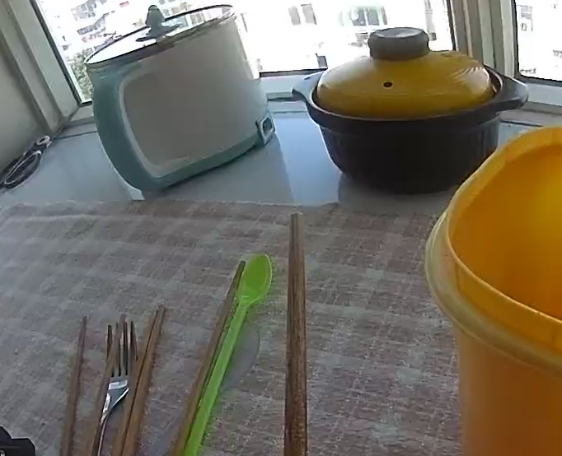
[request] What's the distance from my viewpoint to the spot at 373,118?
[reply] Maybe 36.7 cm.
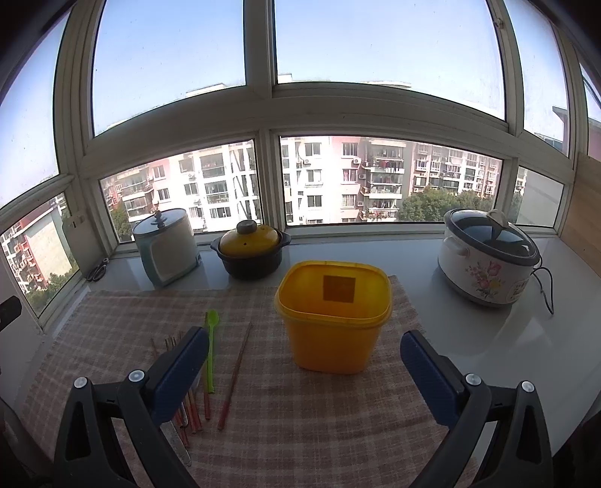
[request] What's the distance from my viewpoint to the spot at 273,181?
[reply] Maybe 61.2 cm.
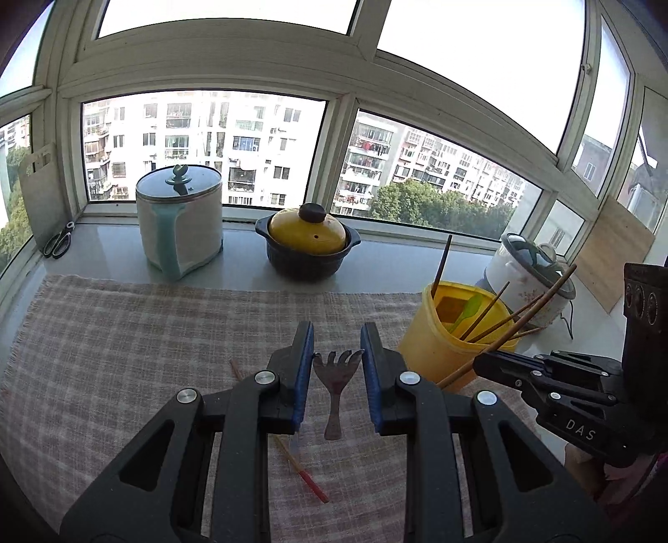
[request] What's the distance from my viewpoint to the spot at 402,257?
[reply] Maybe 64.2 cm.
